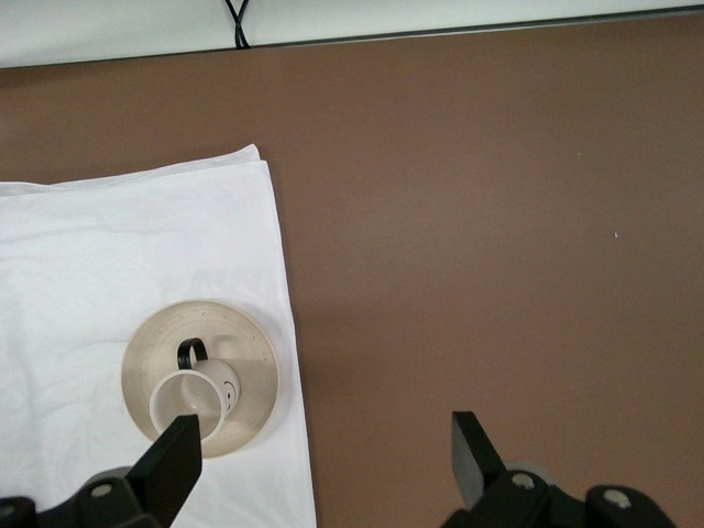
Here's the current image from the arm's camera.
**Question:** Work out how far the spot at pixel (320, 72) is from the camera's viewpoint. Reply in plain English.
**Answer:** Its depth is about 622 mm.

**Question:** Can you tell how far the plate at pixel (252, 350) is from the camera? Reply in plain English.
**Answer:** 609 mm, roughly.

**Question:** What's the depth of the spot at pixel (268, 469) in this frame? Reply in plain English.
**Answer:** It's roughly 613 mm from the lens.

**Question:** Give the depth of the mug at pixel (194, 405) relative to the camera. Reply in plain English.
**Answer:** Its depth is about 610 mm.

